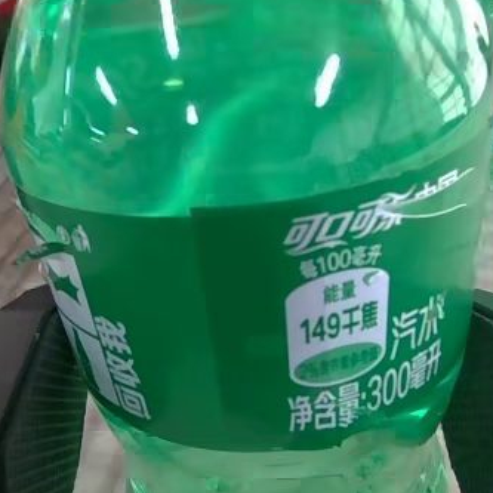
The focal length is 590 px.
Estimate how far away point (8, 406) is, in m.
0.06
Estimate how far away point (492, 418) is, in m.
0.07
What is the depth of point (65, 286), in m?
0.06
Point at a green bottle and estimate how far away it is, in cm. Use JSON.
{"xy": [243, 350], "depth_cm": 5.9}
